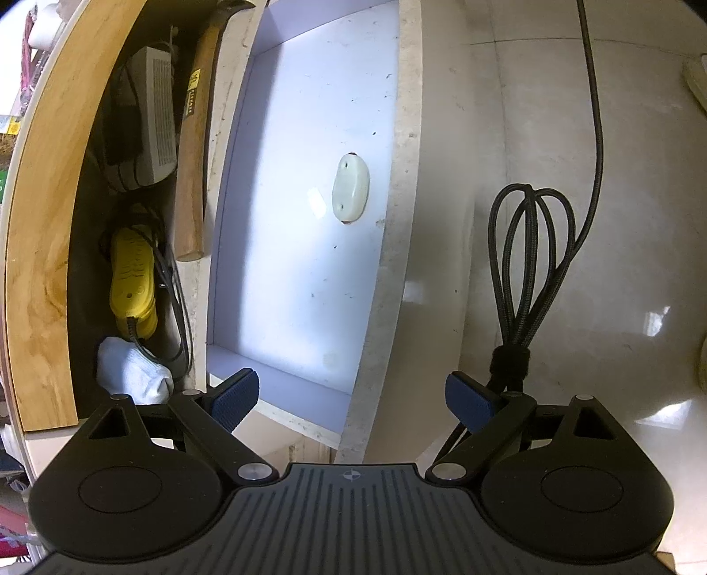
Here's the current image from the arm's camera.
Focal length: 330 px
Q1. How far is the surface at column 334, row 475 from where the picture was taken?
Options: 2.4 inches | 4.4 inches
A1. 2.4 inches

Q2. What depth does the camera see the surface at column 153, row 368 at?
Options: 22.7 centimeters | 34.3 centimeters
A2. 22.7 centimeters

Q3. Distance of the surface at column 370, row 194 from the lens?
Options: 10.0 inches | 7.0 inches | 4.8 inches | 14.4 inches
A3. 10.0 inches

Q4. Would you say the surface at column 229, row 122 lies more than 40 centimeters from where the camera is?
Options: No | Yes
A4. No

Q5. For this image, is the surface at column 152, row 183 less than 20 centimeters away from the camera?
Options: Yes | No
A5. No

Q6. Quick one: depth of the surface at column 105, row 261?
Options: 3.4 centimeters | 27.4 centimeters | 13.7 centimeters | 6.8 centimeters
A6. 27.4 centimeters

